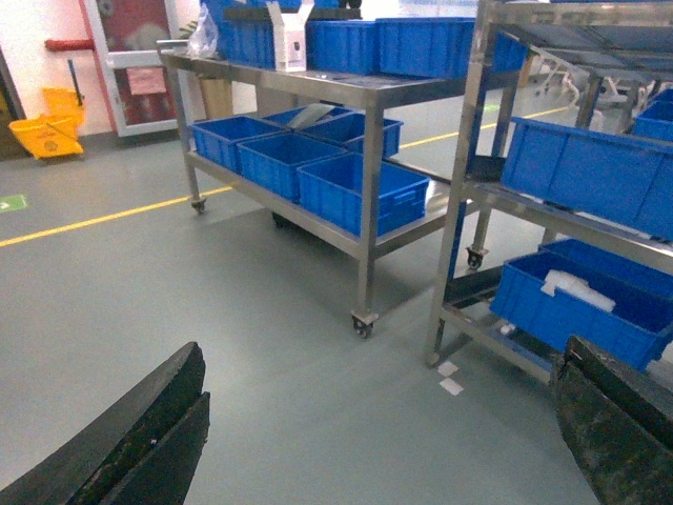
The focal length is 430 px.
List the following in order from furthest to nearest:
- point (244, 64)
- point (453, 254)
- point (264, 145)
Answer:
1. point (264, 145)
2. point (244, 64)
3. point (453, 254)

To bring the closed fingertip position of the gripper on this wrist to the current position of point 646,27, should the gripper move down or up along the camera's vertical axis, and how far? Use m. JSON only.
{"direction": "up", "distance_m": 0.439}

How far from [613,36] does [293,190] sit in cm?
117.1

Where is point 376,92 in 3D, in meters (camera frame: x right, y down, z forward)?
(0.086, -0.466, 1.163)

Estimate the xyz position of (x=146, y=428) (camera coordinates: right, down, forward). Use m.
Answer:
(-0.036, 0.030, 0.077)

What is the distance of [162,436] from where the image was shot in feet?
0.27

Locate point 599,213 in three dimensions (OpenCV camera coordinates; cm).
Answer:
(56.2, -10.9, 93.6)

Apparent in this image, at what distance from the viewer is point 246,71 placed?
163.5 cm

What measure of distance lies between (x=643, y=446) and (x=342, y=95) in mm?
1305

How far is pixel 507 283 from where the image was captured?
1.26 metres

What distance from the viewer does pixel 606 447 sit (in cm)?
8.3

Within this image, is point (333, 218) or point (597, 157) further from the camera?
point (333, 218)

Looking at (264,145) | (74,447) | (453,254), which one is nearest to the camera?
(74,447)

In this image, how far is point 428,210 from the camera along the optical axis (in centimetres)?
166.7

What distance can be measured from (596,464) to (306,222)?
159.5 centimetres

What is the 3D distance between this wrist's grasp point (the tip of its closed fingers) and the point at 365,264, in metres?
1.34

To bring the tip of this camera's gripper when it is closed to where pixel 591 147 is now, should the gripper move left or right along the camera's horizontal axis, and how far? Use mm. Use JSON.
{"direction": "right", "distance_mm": 528}

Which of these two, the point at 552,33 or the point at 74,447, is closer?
the point at 74,447

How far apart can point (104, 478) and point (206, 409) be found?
1.24 inches

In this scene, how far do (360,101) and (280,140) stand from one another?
0.98 metres

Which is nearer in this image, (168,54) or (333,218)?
(333,218)

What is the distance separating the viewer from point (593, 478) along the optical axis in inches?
3.45

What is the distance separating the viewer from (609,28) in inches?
31.71

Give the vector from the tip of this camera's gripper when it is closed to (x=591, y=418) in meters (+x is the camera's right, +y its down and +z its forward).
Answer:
(0.042, 0.010, -0.013)

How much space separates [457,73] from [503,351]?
2.906 ft

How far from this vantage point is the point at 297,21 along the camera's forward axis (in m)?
1.59

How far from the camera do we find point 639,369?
1.01m
